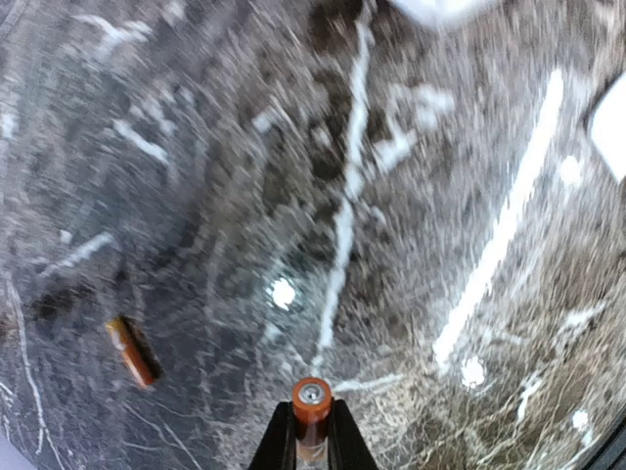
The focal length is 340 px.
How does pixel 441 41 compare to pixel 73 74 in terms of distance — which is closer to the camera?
pixel 441 41

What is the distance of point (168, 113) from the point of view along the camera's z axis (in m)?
0.14

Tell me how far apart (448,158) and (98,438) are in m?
0.30

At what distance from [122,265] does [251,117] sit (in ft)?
0.34

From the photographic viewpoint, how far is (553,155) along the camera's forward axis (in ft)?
0.38

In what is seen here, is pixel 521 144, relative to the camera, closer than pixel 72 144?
Yes

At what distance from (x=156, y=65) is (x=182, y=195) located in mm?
70

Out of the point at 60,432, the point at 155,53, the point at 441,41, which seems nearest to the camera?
the point at 441,41

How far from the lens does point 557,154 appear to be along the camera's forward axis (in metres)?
0.12

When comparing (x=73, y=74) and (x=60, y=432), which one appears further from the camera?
(x=60, y=432)

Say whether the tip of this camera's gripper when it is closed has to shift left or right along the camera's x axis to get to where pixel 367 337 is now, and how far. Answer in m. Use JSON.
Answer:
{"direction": "right", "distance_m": 0.025}

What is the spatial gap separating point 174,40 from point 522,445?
28.6cm

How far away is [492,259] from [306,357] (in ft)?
0.31

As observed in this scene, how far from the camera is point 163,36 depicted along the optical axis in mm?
140

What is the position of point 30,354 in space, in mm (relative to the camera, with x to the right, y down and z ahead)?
(-227, 98, 201)

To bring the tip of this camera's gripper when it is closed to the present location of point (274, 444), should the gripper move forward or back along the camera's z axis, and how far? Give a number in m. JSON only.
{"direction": "back", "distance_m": 0.024}

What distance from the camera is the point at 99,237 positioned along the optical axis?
6.46 inches

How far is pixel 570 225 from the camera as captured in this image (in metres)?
0.12

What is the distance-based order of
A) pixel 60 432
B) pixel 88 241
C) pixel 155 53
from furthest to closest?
pixel 60 432
pixel 88 241
pixel 155 53

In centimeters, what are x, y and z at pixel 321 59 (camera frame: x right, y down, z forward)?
(0.7, -7.5, 12.9)

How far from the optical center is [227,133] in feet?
0.46

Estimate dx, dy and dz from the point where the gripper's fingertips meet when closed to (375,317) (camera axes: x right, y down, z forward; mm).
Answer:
(28, -18, 49)

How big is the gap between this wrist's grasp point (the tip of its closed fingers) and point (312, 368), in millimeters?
59

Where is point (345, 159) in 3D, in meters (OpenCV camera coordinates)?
(0.017, -0.031, 0.134)

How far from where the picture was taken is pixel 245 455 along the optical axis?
0.556 ft

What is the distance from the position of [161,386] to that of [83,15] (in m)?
0.23

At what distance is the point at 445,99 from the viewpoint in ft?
0.40
